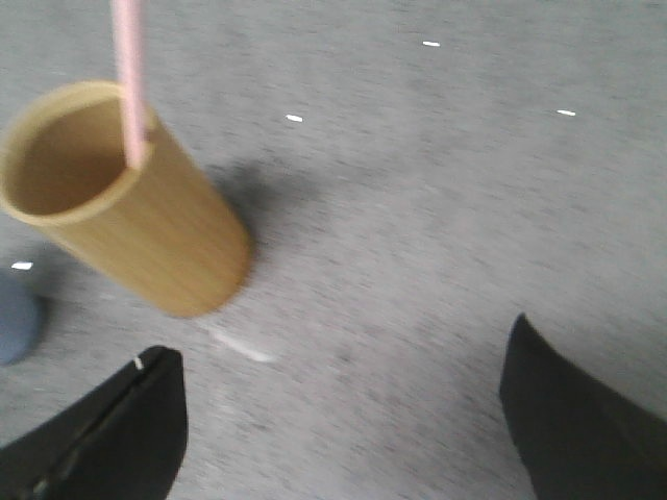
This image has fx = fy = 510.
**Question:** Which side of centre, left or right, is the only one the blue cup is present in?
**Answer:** Left

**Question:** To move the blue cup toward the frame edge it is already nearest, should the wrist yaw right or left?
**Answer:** Right

